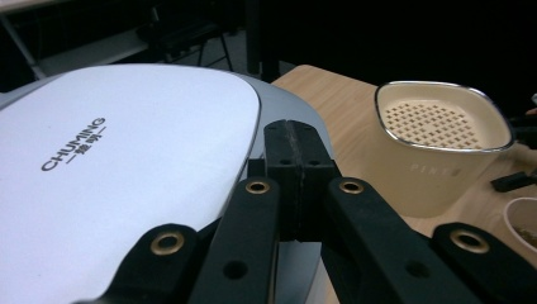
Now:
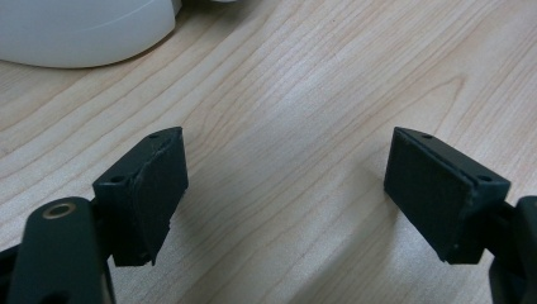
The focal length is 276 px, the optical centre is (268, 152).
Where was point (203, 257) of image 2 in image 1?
out of view
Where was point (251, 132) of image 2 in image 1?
out of view
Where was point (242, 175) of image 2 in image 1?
out of view
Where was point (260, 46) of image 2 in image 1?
out of view
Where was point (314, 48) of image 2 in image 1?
out of view
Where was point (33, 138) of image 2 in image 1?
out of view
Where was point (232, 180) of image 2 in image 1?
out of view
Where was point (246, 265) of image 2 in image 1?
out of view
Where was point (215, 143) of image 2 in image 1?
out of view
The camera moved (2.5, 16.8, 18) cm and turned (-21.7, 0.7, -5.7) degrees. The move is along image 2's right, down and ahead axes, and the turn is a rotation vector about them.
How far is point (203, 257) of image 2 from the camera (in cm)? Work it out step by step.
Match in image 1: out of view, so can't triangulate
Estimated depth ≈ 9.3 cm
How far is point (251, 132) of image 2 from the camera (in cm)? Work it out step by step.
Match in image 1: out of view, so can't triangulate
Estimated depth ≈ 11.3 cm
